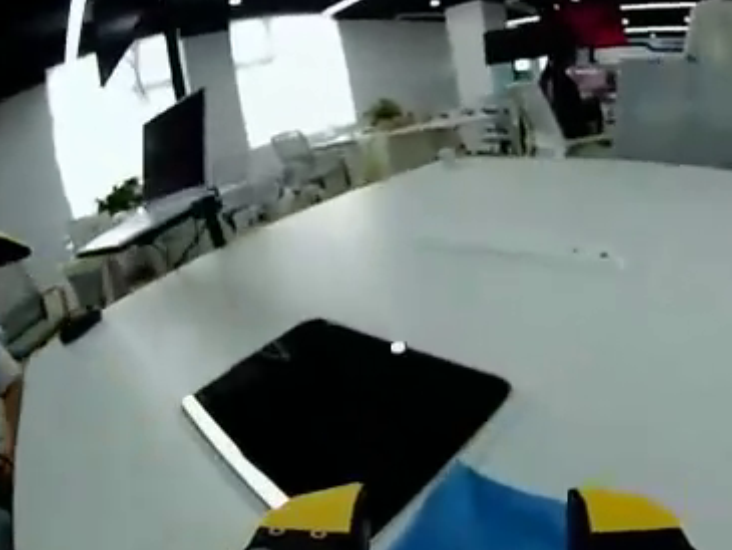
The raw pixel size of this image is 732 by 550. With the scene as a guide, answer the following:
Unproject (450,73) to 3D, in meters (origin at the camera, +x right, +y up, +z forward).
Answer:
(1.248, 3.337, 6.334)

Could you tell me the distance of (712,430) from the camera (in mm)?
163

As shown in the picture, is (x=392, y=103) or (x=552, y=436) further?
(x=392, y=103)

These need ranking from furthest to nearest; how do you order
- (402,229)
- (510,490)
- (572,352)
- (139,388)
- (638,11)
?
(638,11) → (402,229) → (139,388) → (572,352) → (510,490)

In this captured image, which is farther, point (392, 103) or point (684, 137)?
point (392, 103)

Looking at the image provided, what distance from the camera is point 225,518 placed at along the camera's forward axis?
0.21 m

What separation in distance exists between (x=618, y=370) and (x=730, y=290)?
0.17m

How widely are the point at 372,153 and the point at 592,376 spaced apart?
13.087 feet

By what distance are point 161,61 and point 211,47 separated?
671mm

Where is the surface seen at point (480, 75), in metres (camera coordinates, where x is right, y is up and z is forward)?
(1.546, 2.956, 5.574)

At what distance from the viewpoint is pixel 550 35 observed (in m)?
2.34

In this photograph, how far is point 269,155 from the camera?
501.0cm

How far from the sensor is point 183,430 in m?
0.30

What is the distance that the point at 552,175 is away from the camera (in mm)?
804

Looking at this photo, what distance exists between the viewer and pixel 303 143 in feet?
14.08

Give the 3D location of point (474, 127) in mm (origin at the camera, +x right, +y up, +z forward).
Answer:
(1120, 1619, 4314)

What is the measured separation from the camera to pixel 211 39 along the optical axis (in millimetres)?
4363

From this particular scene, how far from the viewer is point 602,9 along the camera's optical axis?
2.06 meters

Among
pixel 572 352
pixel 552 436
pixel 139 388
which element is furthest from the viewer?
pixel 139 388

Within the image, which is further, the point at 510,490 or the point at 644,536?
the point at 510,490

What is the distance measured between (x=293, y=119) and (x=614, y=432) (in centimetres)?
545.6

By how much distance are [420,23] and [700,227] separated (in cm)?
679.3

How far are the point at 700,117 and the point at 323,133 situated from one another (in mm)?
5079
